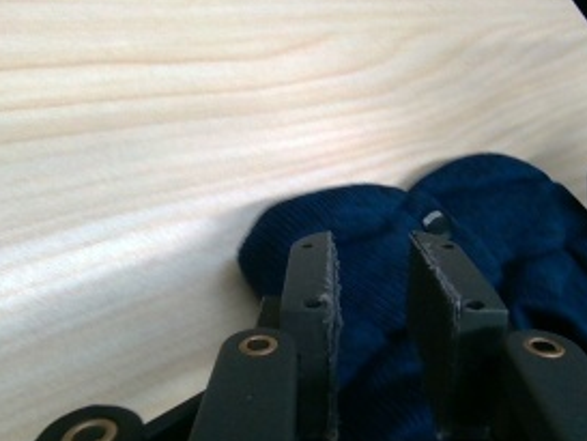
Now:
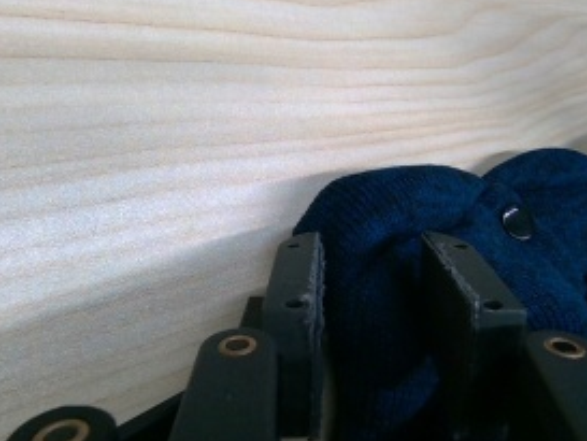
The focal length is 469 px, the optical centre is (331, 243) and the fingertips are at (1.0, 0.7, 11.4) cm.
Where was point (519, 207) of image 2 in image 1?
[440, 211]
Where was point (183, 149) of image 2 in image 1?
[143, 197]
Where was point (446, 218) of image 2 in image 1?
[366, 227]
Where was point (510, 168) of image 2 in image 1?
[435, 177]
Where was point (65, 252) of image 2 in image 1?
[54, 287]
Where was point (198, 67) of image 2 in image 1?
[152, 129]
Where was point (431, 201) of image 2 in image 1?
[350, 215]
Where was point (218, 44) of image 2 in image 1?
[167, 107]
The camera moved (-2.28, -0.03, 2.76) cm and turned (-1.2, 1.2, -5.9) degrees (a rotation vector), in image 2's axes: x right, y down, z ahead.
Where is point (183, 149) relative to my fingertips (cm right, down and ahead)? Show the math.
In image 1: (143, 197)
Lens distortion: small
Without the rotation = (143, 197) rotated by (1.2, -1.2, 5.9) degrees = (137, 167)
Shift in x = 137 − 183 = -46 px
Pixels from centre = 137 − 331 = -194 px
Depth = (focal length × move right − pixels from centre × move ahead) ÷ shift = (469 × (-2.28) − (-194) × 2.76) ÷ (-46) = (-1069.32 − (-535.44)) ÷ (-46) = -533.88 ÷ (-46) = 11.6 cm
Right of the camera = (x − centre x) × depth ÷ focal length = (183 − 331) × 11.6 ÷ 469 = -3.7 cm
Down from the camera = (y − centre y) × depth ÷ focal length = (149 − 243) × 11.6 ÷ 469 = -2.3 cm
From the fingertips = (right, down, depth) − fingertips = (-3.7, -2.3, 11.6) − (1.0, 0.7, 11.4) = (-4.7, -3.0, 0.2) cm
Between the fingers? no
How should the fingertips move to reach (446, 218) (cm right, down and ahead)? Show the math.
In image 1: (366, 227)
Lens distortion: small
Without the rotation = (366, 227) rotated by (1.2, -1.2, 5.9) degrees = (358, 220)
Shift in x = 358 − 446 = -88 px
Pixels from centre = 358 − 331 = 27 px
Depth = (focal length × move right − pixels from centre × move ahead) ÷ shift = (469 × (-2.28) − 27 × 2.76) ÷ (-88) = (-1069.32 − 74.52) ÷ (-88) = -1143.84 ÷ (-88) = 13.0 cm
Right of the camera = (x − centre x) × depth ÷ focal length = (446 − 331) × 13.0 ÷ 469 = 3.2 cm
Down from the camera = (y − centre y) × depth ÷ focal length = (218 − 243) × 13.0 ÷ 469 = -0.7 cm
From the fingertips = (right, down, depth) − fingertips = (3.2, -0.7, 13.0) − (1.0, 0.7, 11.4) = (2.2, -1.4, 1.6) cm
Between the fingers? no
